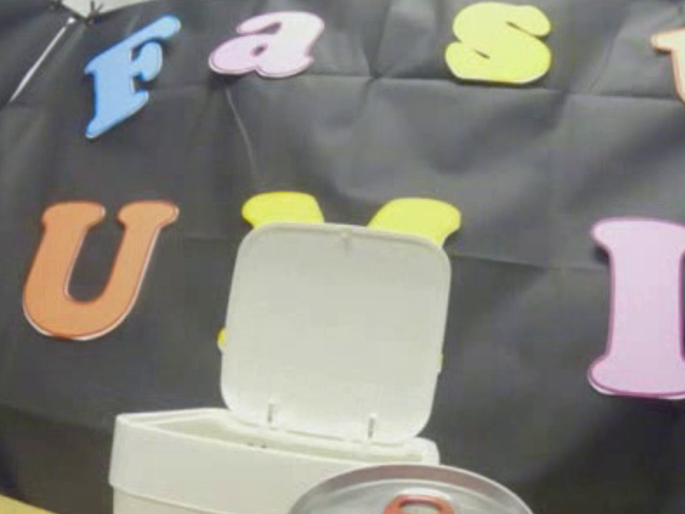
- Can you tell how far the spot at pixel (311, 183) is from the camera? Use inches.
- Its depth is about 37.2 inches.
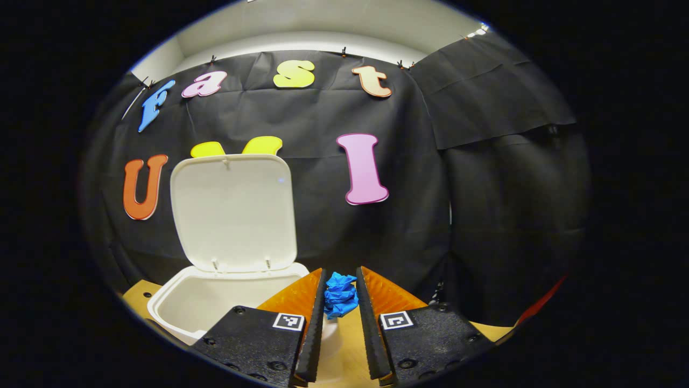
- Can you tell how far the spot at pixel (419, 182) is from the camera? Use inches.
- Its depth is about 27.5 inches.
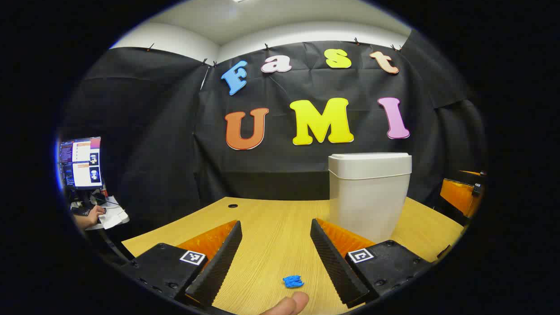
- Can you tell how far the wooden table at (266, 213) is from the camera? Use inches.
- Its depth is about 22.4 inches.
